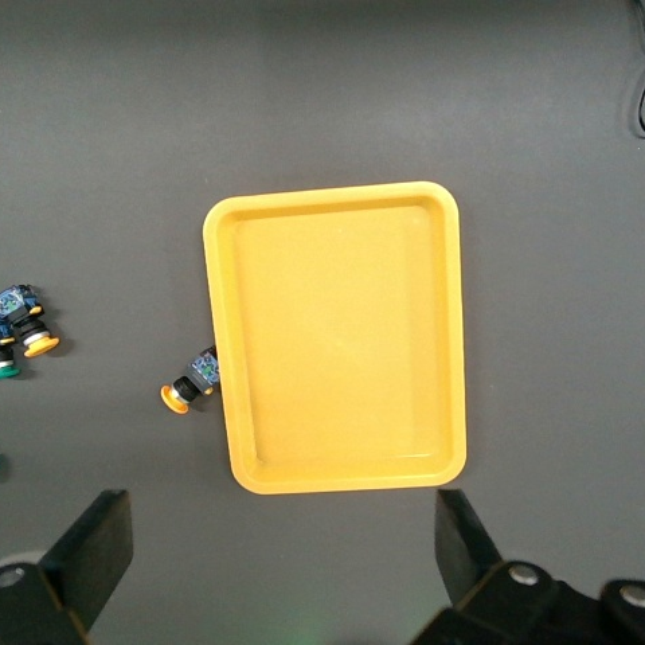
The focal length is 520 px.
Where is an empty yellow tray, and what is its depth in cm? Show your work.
Location: (337, 337)
Edges: (329, 190), (345, 491)
Size in pixels = √((345 - 329)² + (491 - 190)²) = 301 px
Actual size ≈ 33.5 cm
Depth = focal length · actual size / size in pixels = 520 · 33.5 / 301 = 57.9 cm
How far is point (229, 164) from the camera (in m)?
0.564
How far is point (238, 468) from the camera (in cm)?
60.3
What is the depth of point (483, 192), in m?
0.553
